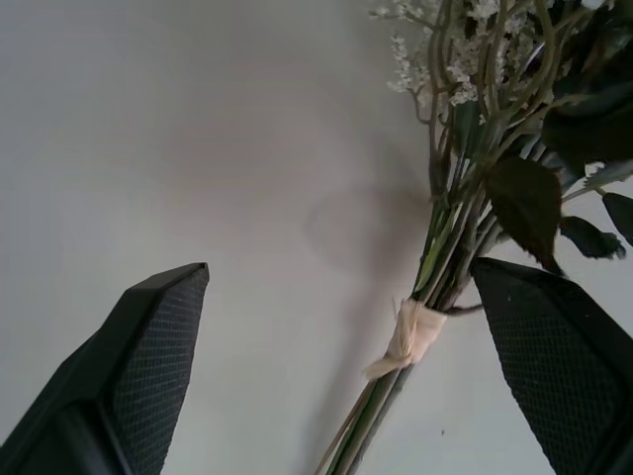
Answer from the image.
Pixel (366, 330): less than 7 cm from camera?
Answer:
No
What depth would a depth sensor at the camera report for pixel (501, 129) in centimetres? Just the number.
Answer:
10.8
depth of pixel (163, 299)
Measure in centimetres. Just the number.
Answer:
7.3
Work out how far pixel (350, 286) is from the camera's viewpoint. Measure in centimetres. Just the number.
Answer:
17.0
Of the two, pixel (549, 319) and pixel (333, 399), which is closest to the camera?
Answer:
pixel (549, 319)
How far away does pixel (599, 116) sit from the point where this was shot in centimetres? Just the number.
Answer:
9.3
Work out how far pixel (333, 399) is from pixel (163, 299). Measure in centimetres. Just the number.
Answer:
12.6
